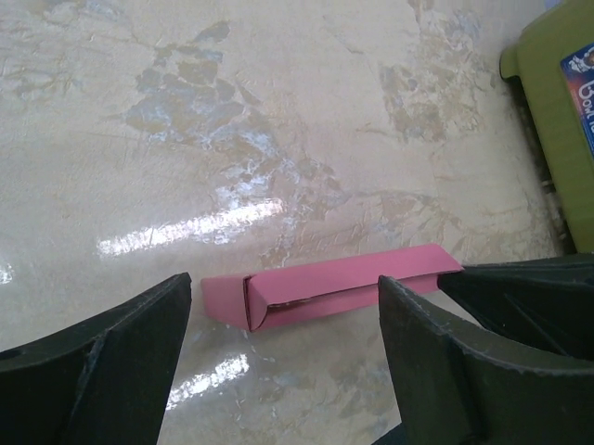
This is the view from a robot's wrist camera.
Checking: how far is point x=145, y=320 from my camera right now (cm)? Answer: About 10.4 centimeters.
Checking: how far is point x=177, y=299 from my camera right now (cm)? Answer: About 13.2 centimeters.
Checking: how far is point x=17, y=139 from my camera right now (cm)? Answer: About 20.0 centimeters.
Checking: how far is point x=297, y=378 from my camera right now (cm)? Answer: About 24.8 centimeters.
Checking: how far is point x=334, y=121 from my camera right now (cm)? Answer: About 30.7 centimeters.
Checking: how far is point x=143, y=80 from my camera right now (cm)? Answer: About 24.0 centimeters.
